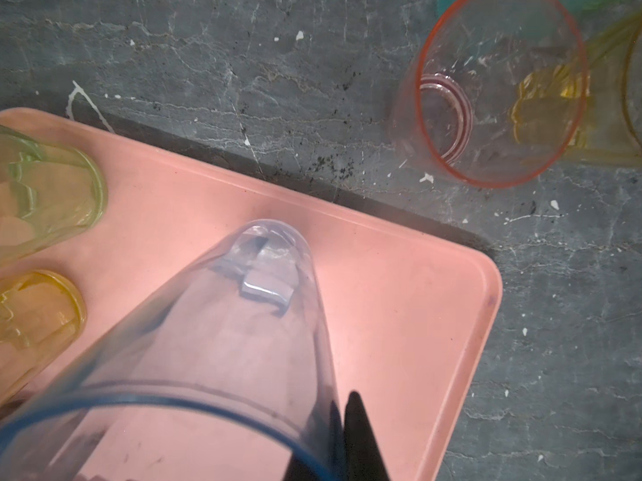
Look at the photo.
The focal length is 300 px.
Point x=98, y=54 is at a depth of 205 millimeters.
Looking through the camera, point x=311, y=13 is about 204 millimeters away.
Between point x=490, y=462 and point x=615, y=215, the greater distance from the camera belongs to point x=490, y=462.
In this image, the depth of point x=571, y=412 is roughly 271 millimeters.
Comparing point x=22, y=237 with point x=461, y=318, the nearer to the camera is point x=22, y=237.
Point x=22, y=237 and point x=98, y=54 are 124 millimeters apart.
